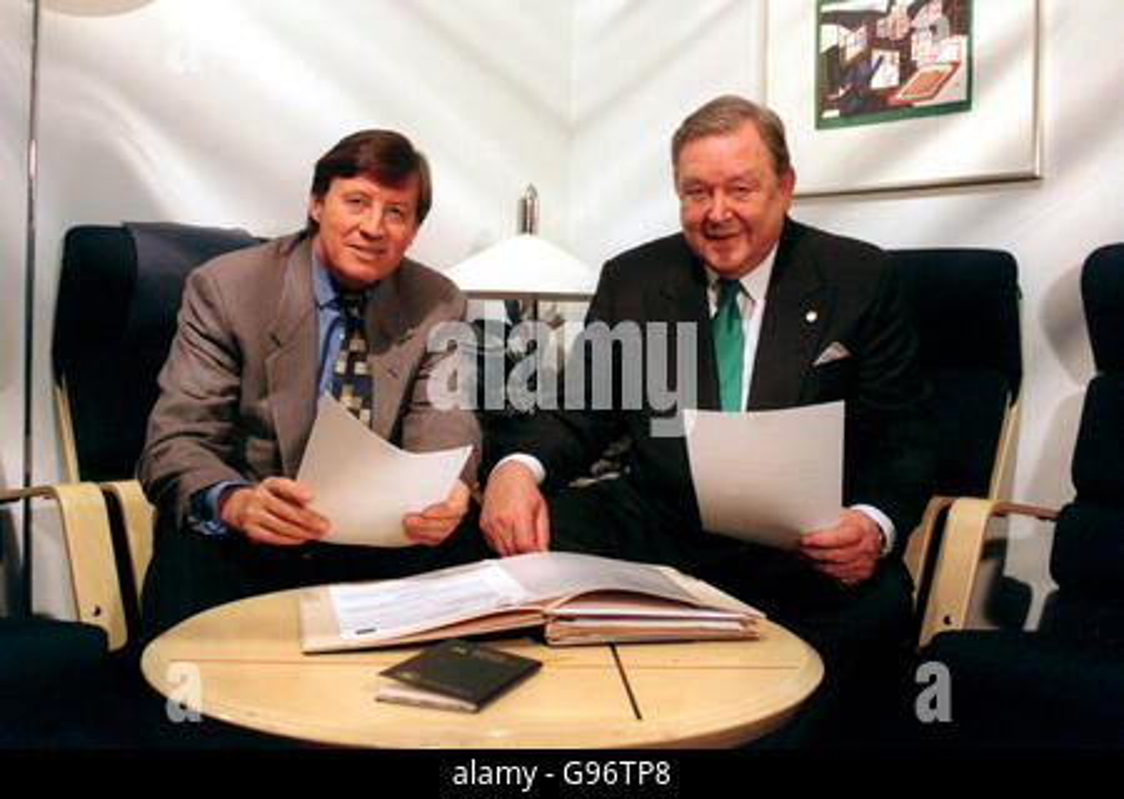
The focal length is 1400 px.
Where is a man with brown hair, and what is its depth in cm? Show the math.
Location: (755, 363)
Edge pixels: (725, 98), (820, 727)
Size in the image = √((820 − 725)² + (727 − 98)²) = 636 px
Actual size ≈ 101.9 cm
Distance = focal length × actual size ÷ size in the image = 1400 × 101.9 ÷ 636 = 224.3 cm
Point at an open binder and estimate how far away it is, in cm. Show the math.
Location: (525, 602)
Edge pixels: (300, 607), (760, 612)
Size in the image = √((760 − 300)² + (612 − 607)²) = 460 px
Actual size ≈ 51.4 cm
Distance = focal length × actual size ÷ size in the image = 1400 × 51.4 ÷ 460 = 156.4 cm
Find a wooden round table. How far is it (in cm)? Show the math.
Location: (523, 717)
Edge pixels: (148, 677), (803, 697)
Size in the image = √((803 − 148)² + (697 − 677)²) = 655 px
Actual size ≈ 66.1 cm
Distance = focal length × actual size ÷ size in the image = 1400 × 66.1 ÷ 655 = 141.3 cm
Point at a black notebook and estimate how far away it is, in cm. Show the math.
Location: (455, 675)
Edge pixels: (380, 690), (540, 665)
Size in the image = √((540 − 380)² + (690 − 665)²) = 162 px
Actual size ≈ 16.1 cm
Distance = focal length × actual size ÷ size in the image = 1400 × 16.1 ÷ 162 = 139.1 cm
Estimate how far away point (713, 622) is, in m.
1.578
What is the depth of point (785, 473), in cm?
172.9
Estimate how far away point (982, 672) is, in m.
1.813
